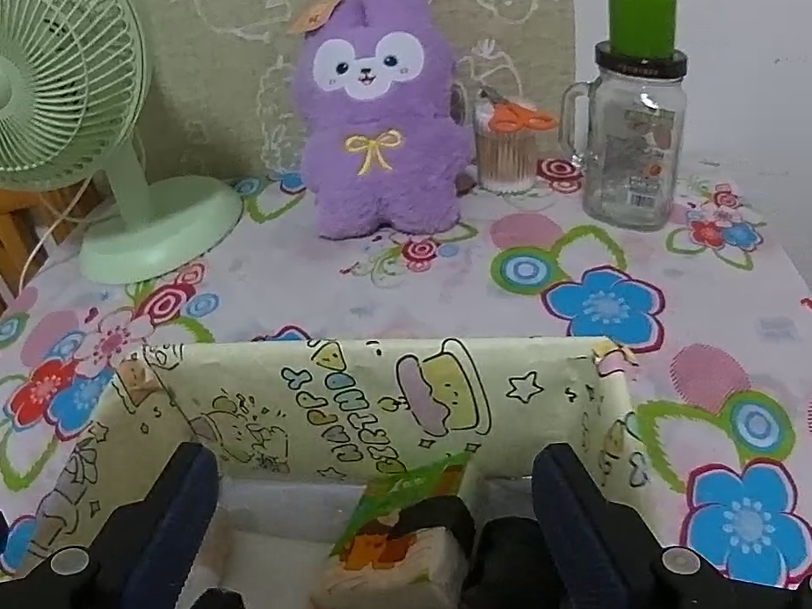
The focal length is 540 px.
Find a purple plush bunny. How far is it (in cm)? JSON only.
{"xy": [380, 113], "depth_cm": 39.4}
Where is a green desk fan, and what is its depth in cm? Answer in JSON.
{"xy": [27, 87], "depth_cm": 28.9}
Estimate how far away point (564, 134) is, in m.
0.451
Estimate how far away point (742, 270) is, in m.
0.341
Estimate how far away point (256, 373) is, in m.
0.205
